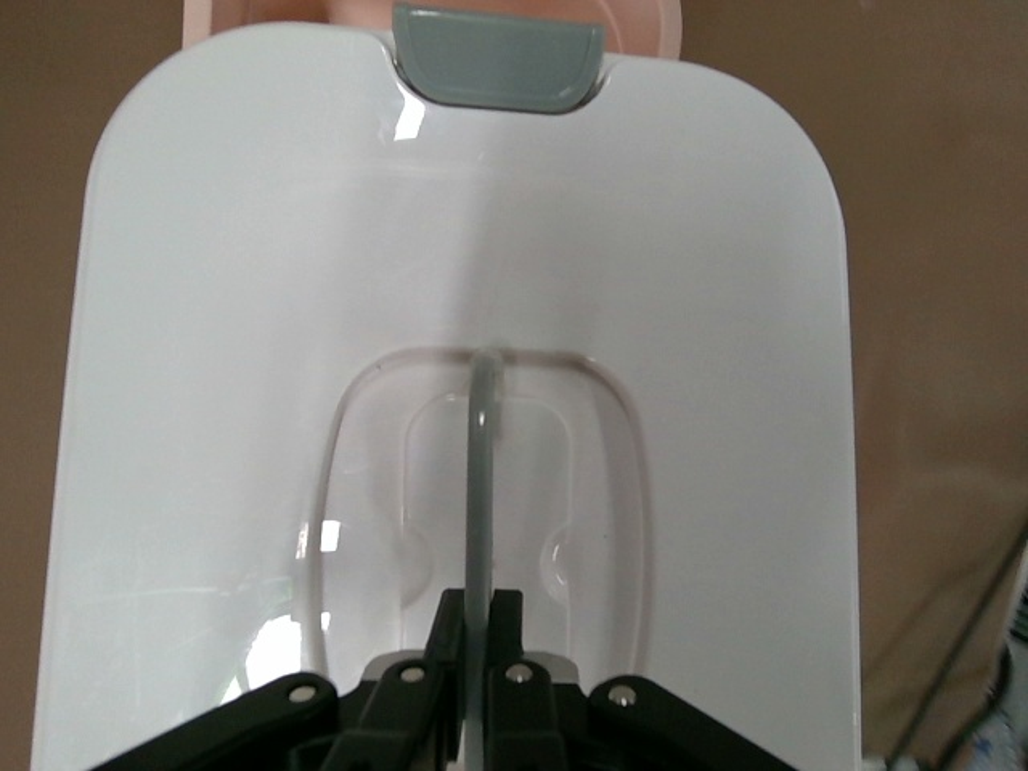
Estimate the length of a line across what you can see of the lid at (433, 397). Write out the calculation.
Physical span ≈ 22.0 cm
Opposite edges: (65, 397), (852, 397)
Apparent span = 852 − 65 = 787 px
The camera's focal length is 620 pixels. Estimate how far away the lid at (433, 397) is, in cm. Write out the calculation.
Depth = focal length × physical span / apparent span = 620 × 22.0 / 787 = 17.3 cm
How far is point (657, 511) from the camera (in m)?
0.190
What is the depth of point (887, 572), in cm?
59.1
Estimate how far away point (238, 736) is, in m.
0.097
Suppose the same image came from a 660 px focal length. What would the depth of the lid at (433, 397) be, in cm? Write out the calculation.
Depth = focal length × physical span / apparent span = 660 × 22.0 / 787 = 18.4 cm
